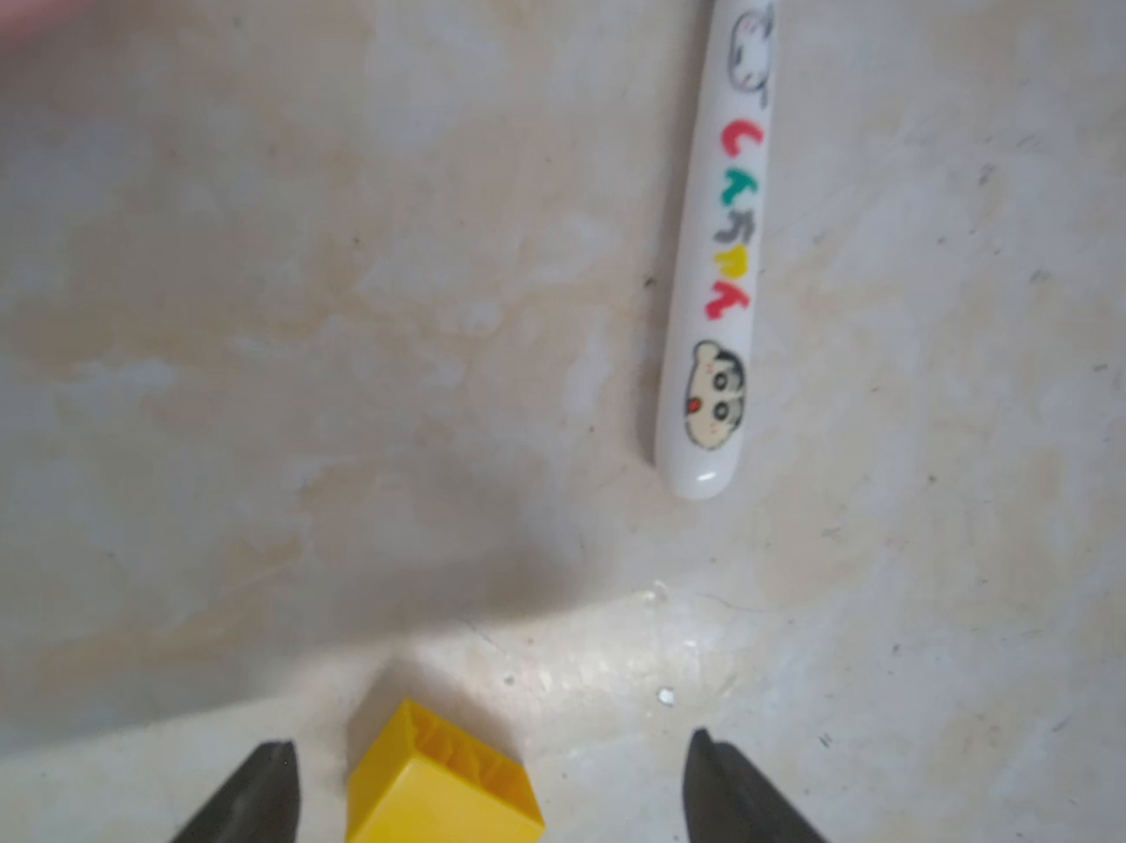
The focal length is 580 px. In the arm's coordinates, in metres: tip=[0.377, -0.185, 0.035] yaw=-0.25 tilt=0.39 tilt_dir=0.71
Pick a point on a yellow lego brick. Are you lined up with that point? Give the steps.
Yellow lego brick: at (442, 817)
Going straight down, the gripper lands at: (456, 690)
Gap right in the picture ≈ -0.005 m
Gap up in the picture ≈ -0.015 m
Picture right, in the arm's axes = (cos(yaw), sin(yaw)) = (cos(-0.25), sin(-0.25)) = (0.969, -0.247)
Picture up, in the arm's axes = (-sin(yaw), cos(yaw)) = (0.247, 0.969)
Move = gap right × picture right + gap up × picture up = -0.005 × (0.969, -0.247) + (-0.015) × (0.247, 0.969) = (-0.009, -0.013) m
Target = tip + move = (0.377, -0.185) + (-0.009, -0.013) = (0.368, -0.198) m
Distance to move = √((-0.009)² + (-0.013)²) = 0.016 m
Lined up (within 0.02 m)? 0.016 < 0.02, so yes
